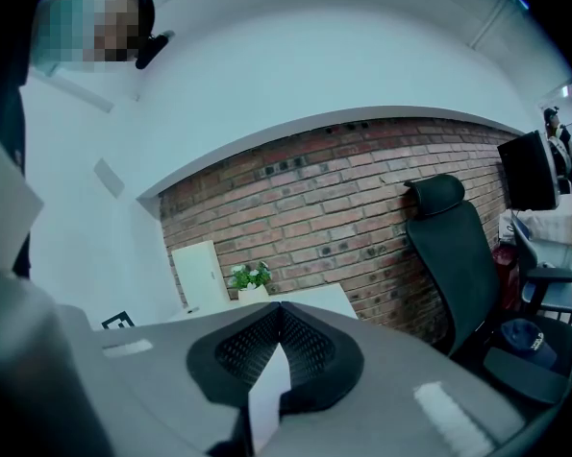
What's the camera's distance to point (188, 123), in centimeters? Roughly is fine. Somewhere near 53 cm.
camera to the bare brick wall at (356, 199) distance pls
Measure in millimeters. Its depth is about 594 mm.
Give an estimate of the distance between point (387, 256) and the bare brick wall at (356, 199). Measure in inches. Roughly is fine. 12 in or so.
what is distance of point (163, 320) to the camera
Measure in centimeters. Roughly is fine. About 57 cm.
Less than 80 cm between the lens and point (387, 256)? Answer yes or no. yes
